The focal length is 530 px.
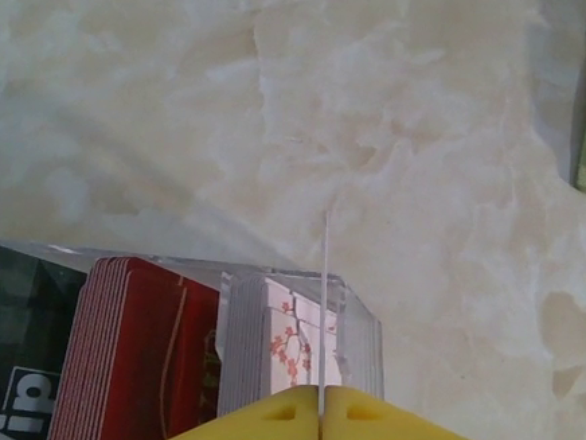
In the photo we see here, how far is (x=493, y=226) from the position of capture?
0.212 m

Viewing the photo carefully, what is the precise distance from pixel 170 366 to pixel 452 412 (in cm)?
10.1

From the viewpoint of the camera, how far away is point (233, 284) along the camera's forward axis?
0.474 feet

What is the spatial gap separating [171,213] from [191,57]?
0.083m

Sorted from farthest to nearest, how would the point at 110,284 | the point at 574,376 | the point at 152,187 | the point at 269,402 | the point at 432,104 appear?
the point at 432,104 > the point at 152,187 > the point at 574,376 > the point at 110,284 > the point at 269,402

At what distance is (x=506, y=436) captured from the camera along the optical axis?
176mm

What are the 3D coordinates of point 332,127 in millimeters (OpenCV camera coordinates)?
(18, -41, 233)

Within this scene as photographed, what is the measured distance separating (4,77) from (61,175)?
0.063 metres

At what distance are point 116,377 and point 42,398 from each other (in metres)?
0.023

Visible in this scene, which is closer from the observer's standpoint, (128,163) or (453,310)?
(453,310)

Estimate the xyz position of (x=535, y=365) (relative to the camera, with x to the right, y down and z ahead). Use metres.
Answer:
(0.088, 0.053, 0.187)

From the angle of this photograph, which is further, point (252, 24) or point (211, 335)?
point (252, 24)

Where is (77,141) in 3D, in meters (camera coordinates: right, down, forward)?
(-0.091, -0.033, 0.228)

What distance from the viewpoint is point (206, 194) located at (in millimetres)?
218

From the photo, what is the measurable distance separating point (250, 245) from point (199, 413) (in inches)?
3.14

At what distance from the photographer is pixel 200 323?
14.9 cm

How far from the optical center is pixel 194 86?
243 mm

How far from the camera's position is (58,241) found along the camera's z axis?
0.207 meters

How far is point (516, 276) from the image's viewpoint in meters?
0.202

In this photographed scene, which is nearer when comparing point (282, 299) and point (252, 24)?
point (282, 299)

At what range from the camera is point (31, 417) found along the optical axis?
128mm

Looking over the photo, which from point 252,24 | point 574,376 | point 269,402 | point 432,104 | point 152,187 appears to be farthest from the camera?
point 252,24

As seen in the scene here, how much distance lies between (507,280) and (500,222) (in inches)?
0.99
